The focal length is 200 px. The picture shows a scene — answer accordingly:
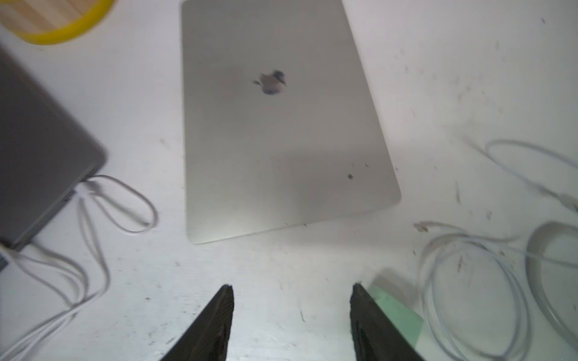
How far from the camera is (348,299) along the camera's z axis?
0.188 metres

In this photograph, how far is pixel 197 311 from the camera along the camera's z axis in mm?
190

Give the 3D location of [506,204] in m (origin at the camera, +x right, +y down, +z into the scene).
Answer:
(0.222, 0.024, 0.205)

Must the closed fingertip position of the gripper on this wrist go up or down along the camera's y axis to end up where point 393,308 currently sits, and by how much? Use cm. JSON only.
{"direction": "down", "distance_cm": 4.6}

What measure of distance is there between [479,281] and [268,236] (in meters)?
0.203

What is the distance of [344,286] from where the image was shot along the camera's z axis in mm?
191

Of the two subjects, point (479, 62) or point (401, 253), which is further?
point (479, 62)

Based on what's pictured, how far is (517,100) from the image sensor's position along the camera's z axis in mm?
236

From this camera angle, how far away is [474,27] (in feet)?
0.867

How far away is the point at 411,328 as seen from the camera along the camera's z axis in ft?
0.517

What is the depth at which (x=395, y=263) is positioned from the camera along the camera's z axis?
19.5cm

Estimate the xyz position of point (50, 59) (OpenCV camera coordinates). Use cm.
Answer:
(-32.1, -15.0, 27.2)

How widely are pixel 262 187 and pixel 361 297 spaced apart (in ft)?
0.462

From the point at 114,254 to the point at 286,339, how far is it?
0.187m

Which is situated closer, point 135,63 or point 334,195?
point 334,195

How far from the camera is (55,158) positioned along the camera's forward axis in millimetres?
221

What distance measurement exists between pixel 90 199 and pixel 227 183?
0.153m

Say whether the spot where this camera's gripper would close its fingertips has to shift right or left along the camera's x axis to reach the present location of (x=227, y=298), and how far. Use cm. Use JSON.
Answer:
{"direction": "left", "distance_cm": 2.7}

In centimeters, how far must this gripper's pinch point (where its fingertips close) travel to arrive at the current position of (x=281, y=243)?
10.8

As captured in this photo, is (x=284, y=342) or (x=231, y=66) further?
(x=231, y=66)

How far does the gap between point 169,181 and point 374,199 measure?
0.714ft

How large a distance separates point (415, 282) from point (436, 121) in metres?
0.165

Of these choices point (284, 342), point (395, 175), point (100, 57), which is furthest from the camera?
point (100, 57)

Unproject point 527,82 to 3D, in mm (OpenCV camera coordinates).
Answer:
(285, -108, 241)

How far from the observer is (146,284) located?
0.196m

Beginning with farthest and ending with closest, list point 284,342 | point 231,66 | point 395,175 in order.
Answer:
1. point 231,66
2. point 395,175
3. point 284,342

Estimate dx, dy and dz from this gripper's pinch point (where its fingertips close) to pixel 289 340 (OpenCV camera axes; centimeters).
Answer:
(0.0, 8.4, 8.6)
